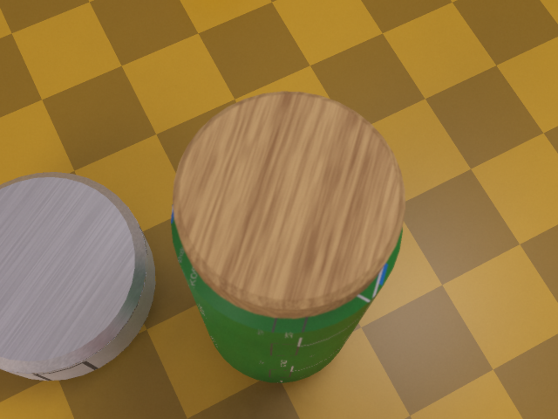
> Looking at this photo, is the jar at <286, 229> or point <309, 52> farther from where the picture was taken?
point <309, 52>
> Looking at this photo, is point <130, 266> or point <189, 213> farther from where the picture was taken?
point <130, 266>
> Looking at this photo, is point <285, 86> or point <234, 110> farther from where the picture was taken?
point <285, 86>
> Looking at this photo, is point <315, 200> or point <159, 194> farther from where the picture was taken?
point <159, 194>
